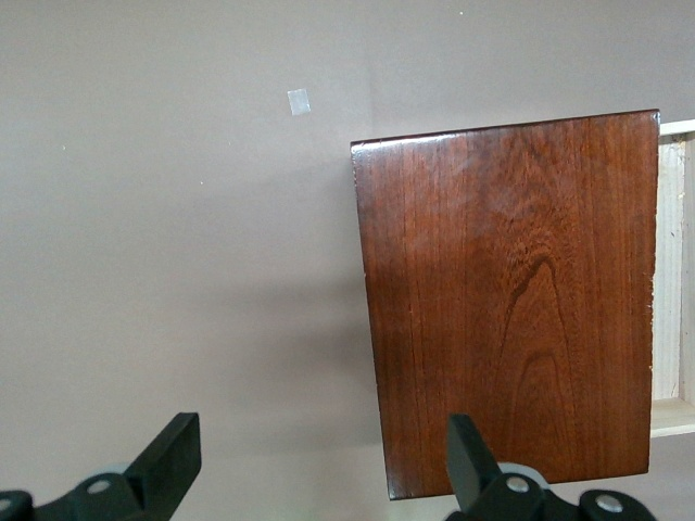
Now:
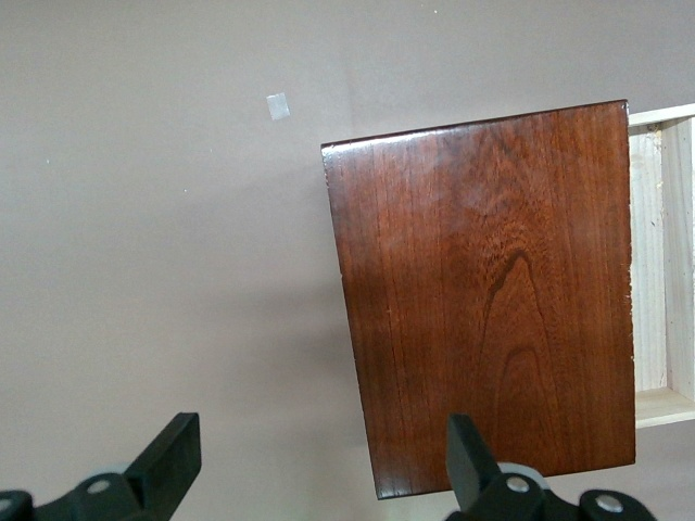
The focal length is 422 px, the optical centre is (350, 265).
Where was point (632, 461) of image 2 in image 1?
[645, 470]
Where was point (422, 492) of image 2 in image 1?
[435, 494]
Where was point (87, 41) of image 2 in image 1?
[109, 29]
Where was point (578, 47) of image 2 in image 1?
[602, 54]
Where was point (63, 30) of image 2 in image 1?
[86, 17]
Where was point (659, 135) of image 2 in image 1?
[683, 146]
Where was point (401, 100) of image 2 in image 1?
[422, 101]
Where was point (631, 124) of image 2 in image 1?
[661, 134]
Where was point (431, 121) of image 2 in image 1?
[455, 123]
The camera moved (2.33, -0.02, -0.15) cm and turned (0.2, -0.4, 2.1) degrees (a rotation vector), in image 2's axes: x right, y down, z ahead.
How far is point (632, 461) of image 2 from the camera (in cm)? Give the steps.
Match in image 1: (645, 470)
Lens distortion: small
With the camera's turn undone = (645, 470) rotated by (-0.2, 0.4, -2.1) degrees = (657, 462)
Parallax in x = 657 - 632 = 25 px
Pixels from centre = 657 - 350 = 307 px
Depth = (focal length * move right - pixels from centre * move ahead) / parallax = (422 * 2.33 - 307 * (-0.15)) / 25 = (983.26 - (-46.05)) / 25 = 1029.31 / 25 = 41.2 cm
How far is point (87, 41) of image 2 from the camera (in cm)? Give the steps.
Match in image 1: (109, 29)
Lens distortion: small
With the camera's turn undone = (109, 29) rotated by (-0.2, 0.4, -2.1) degrees = (105, 41)
Parallax in x = 105 - 87 = 18 px
Pixels from centre = 105 - 350 = -245 px
Depth = (focal length * move right - pixels from centre * move ahead) / parallax = (422 * 2.33 - (-245) * (-0.15)) / 18 = (983.26 - 36.75) / 18 = 946.51 / 18 = 52.6 cm
